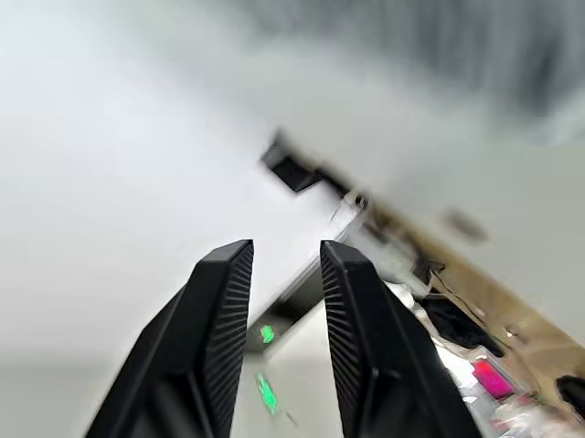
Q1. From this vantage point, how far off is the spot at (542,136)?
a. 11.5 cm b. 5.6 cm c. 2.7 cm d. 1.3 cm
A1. a

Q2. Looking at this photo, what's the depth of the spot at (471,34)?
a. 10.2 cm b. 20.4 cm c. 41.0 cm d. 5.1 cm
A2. a

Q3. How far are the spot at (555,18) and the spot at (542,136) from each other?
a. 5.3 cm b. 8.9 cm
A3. a

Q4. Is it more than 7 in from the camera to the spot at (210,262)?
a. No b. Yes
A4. a

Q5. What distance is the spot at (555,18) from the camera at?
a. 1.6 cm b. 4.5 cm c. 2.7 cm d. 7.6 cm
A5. d

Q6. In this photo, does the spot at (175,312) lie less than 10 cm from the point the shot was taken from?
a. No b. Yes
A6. b

